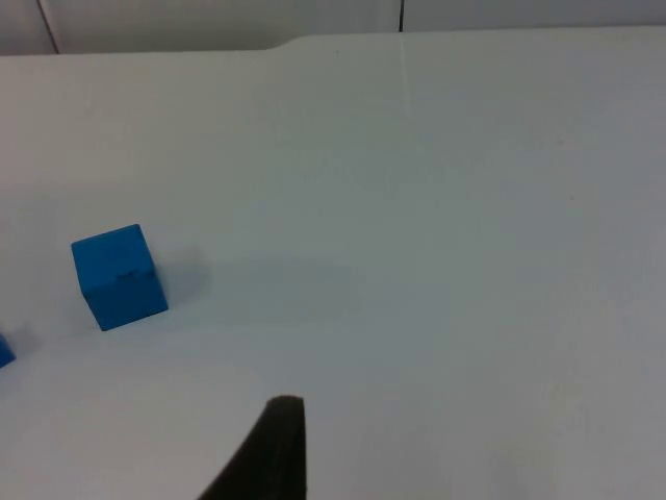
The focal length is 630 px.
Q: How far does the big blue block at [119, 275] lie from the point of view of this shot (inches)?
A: 17.1 in.
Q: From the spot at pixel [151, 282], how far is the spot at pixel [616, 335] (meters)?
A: 0.332 m.
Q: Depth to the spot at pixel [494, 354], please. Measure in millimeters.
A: 448 mm.
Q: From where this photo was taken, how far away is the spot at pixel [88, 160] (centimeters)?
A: 59.3 cm.
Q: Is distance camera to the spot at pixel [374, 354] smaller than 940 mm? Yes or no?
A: Yes.
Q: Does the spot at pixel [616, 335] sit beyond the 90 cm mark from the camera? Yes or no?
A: No.
